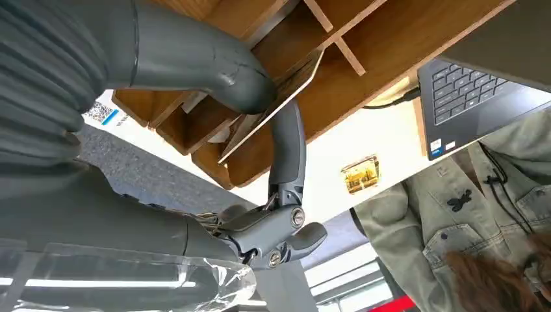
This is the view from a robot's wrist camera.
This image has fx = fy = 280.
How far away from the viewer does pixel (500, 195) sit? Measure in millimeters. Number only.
653
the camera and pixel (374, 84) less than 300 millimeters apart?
yes
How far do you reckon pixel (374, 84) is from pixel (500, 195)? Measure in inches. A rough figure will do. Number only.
28
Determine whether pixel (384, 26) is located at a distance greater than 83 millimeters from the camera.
yes
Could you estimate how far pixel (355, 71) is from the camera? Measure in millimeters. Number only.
146
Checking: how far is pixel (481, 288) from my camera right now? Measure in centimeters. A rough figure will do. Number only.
59
